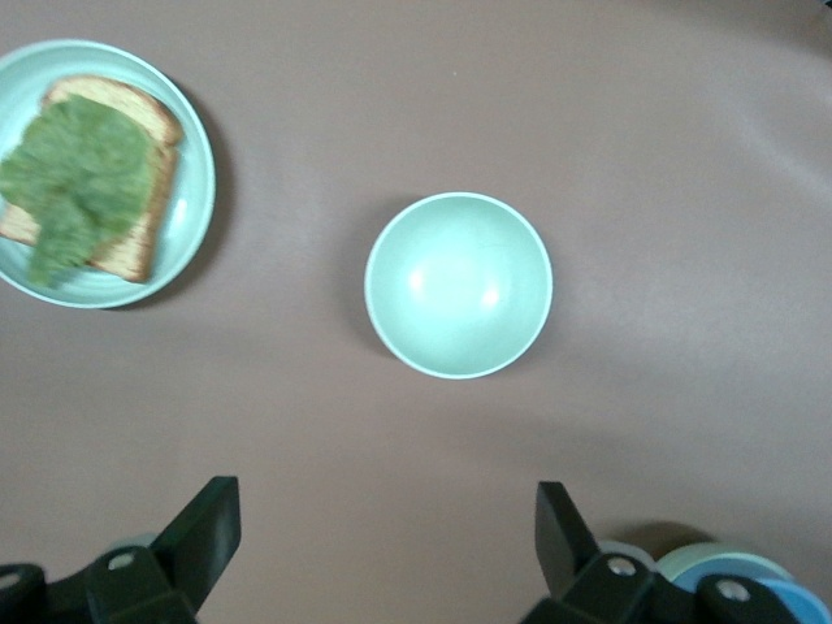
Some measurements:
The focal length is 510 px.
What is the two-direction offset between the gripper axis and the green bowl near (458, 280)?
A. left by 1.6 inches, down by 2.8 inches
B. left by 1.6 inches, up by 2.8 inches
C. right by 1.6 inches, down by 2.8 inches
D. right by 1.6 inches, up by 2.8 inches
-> D
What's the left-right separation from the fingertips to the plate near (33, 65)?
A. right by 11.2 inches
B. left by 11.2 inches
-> B
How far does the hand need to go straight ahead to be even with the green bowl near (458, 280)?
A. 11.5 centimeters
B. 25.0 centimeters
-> B
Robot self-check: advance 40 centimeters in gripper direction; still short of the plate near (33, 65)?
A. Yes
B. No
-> B
